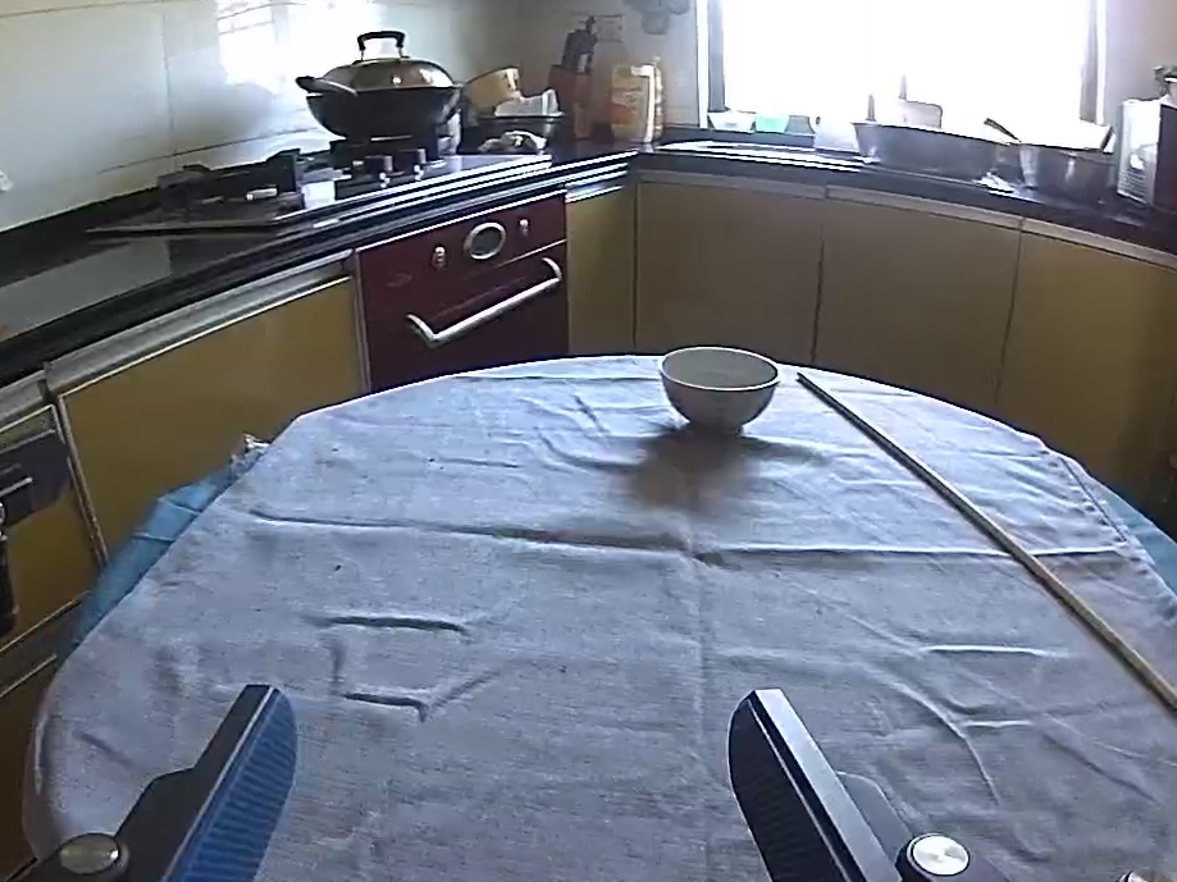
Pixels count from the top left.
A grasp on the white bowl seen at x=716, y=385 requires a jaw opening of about 9.8 centimetres.
